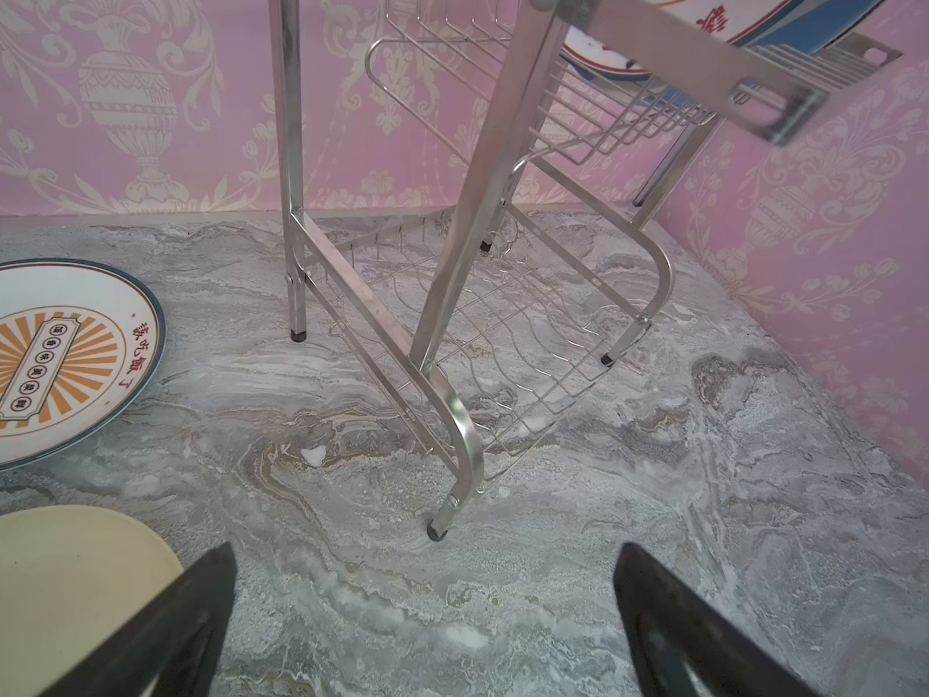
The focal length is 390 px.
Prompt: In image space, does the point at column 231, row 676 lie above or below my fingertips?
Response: In the photo, the point at column 231, row 676 is below the fingertips.

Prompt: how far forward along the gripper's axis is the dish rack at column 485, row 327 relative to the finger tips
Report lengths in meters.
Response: About 0.386 meters along the axis.

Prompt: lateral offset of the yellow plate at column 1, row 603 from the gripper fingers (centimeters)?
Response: It comes to 26.6 centimeters to the left.

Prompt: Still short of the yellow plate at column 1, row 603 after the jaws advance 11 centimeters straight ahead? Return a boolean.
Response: False

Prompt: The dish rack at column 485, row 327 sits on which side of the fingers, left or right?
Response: Should be right.

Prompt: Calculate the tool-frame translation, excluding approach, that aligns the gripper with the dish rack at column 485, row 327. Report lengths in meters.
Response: Move 0.076 meters to the right and 0.119 meters down.

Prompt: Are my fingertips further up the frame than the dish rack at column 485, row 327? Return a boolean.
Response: False.

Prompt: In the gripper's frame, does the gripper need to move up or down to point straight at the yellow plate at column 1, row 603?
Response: Move the gripper down.

